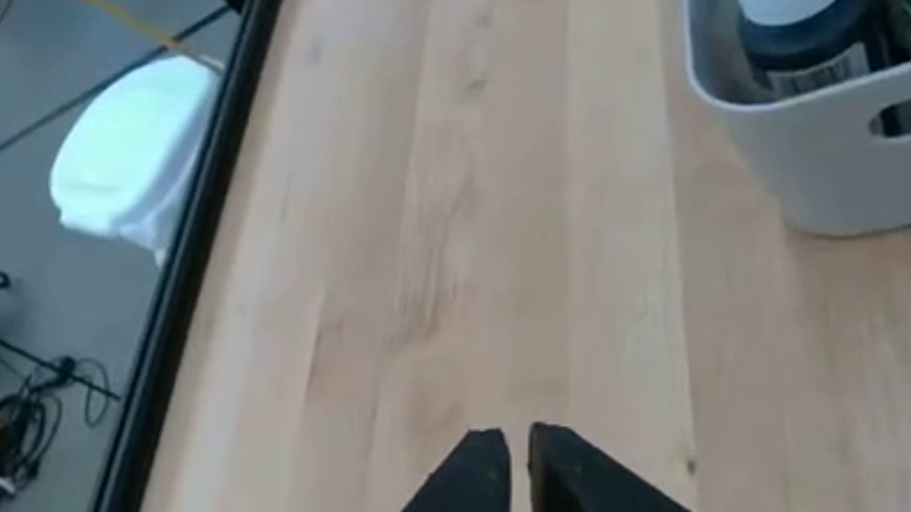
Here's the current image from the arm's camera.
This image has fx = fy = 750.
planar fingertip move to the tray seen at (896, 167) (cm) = 12.4 right, 2.2 up
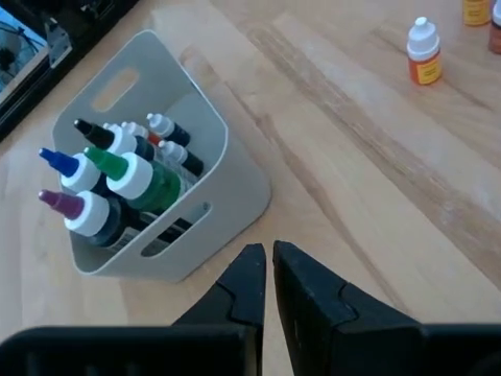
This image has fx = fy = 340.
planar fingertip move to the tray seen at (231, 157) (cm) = 1.2 left, 0.4 up
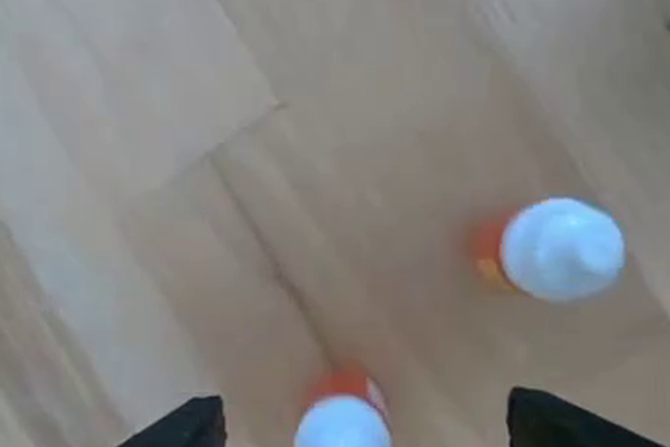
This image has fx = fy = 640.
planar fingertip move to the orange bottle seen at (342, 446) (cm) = 0.4 left, 0.4 down
